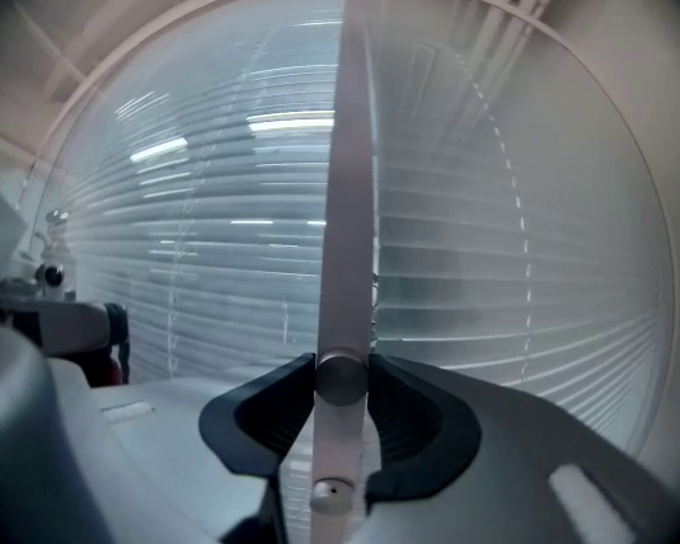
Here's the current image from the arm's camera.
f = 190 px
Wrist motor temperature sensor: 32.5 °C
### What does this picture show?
A fisheye view past a gripper's black fingers shows a pale vertical bar with round knobs in front of glass panes and horizontal blinds.

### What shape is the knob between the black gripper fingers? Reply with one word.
Round

### For this image, determine the depth of the point at (468,371). Report lengths in millimeters. A rough figure will do. Return JSON.
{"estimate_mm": 135}

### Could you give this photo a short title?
Gripper facing window blinds

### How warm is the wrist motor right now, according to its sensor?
The wrist motor is at 32.5 °C.

